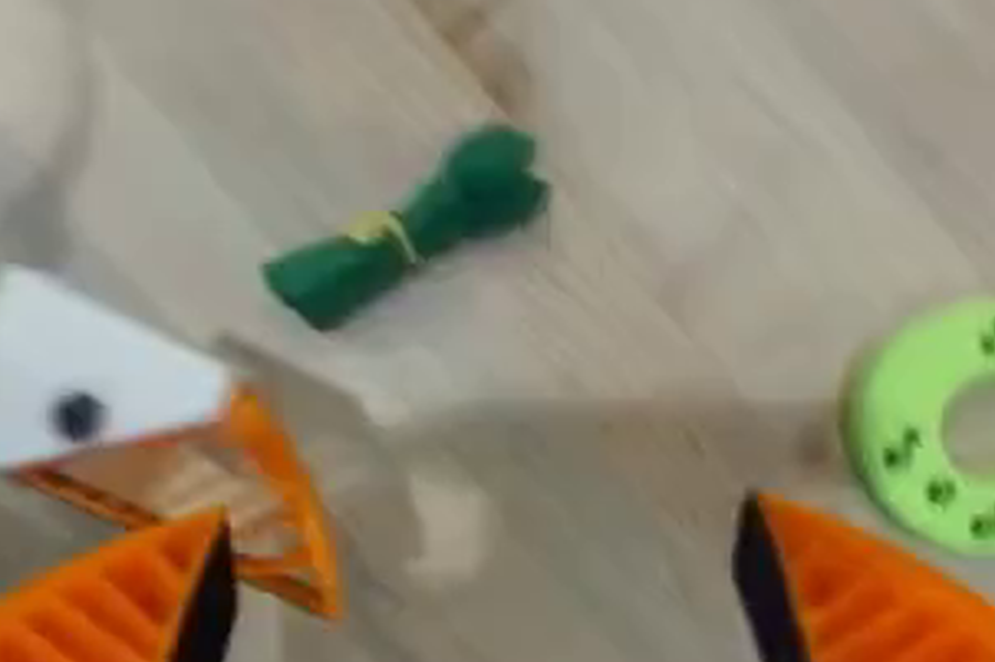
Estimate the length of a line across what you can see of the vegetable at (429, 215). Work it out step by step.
True span ≈ 9.7 cm
Endpoints: (277, 298), (535, 158)
Apparent span = sqrt((535 - 277)^2 + (298 - 158)^2) = 294 px
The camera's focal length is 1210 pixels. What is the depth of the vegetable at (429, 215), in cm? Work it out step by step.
Depth = focal length * true span / apparent span = 1210 * 9.7 / 294 = 39.9 cm
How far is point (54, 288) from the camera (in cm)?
24.2
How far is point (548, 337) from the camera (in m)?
0.43
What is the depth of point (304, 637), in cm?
43.1
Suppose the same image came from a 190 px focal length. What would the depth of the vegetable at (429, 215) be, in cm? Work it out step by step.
Depth = focal length * true span / apparent span = 190 * 9.7 / 294 = 6.3 cm
